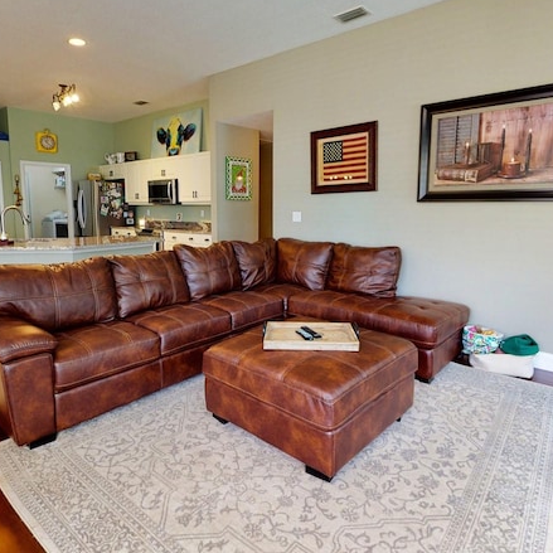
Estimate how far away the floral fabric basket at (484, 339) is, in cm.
297.7
